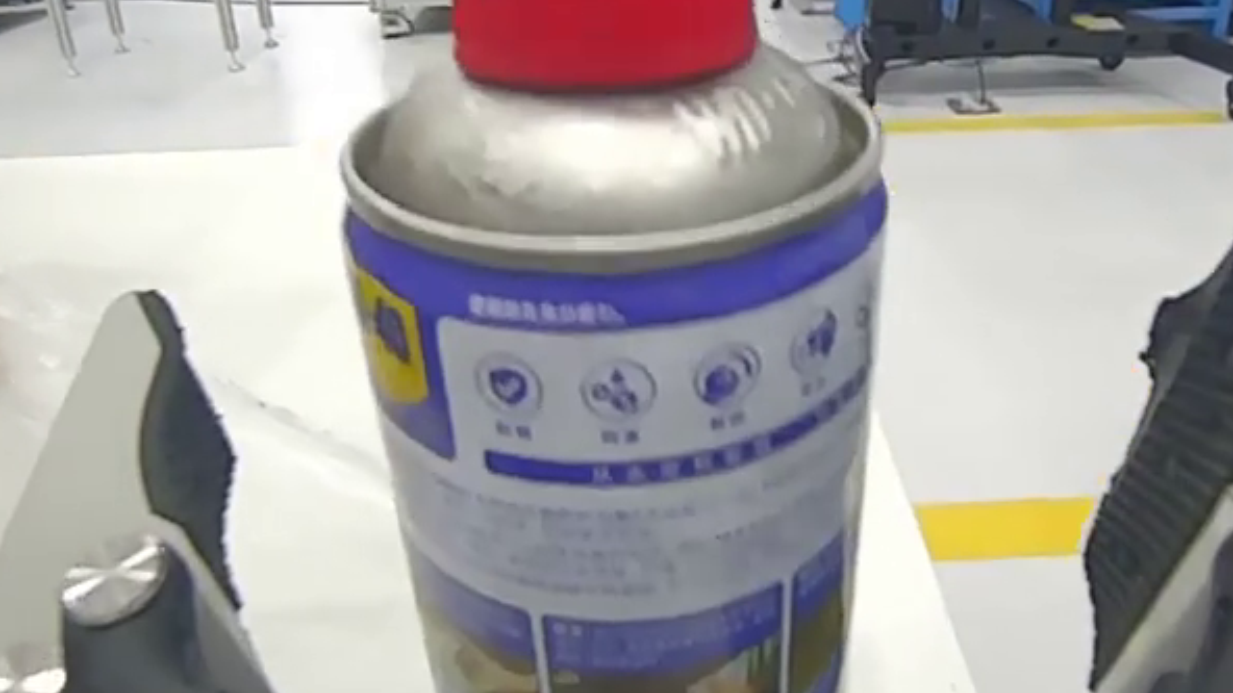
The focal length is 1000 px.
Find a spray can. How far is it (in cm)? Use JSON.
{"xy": [627, 338], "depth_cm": 10.0}
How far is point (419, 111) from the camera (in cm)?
10.8
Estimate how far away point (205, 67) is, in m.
3.147
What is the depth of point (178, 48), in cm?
340.2
